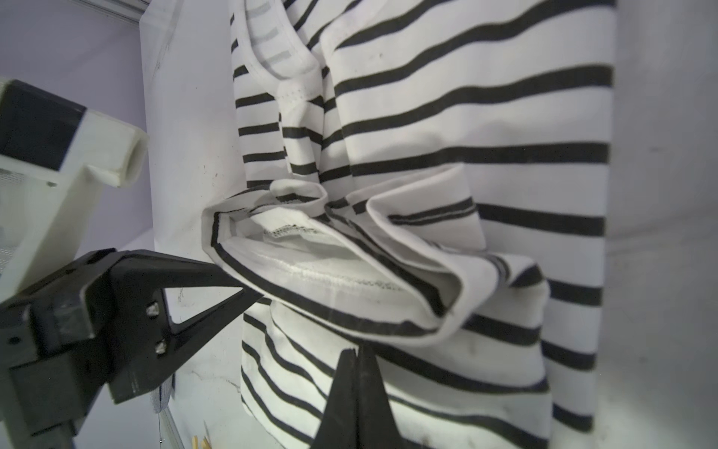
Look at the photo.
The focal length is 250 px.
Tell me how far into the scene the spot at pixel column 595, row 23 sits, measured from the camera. Approximately 2.6 in
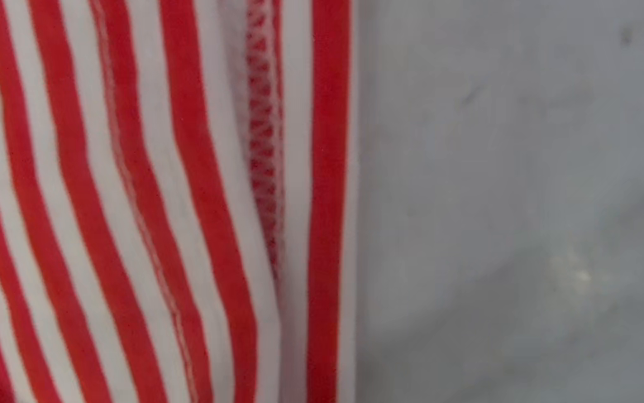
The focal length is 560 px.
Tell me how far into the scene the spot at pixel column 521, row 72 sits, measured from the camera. Approximately 3.0 in
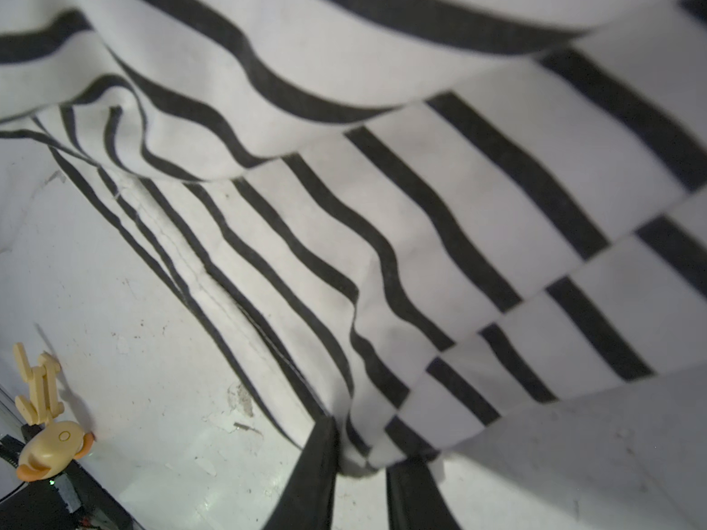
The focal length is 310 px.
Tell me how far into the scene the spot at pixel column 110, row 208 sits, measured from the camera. Approximately 6.0 in
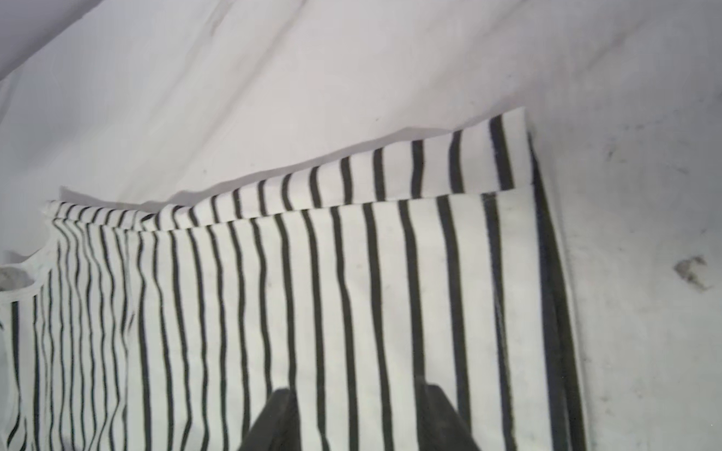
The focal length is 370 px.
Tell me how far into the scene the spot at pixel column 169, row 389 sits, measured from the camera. Approximately 10.2 in
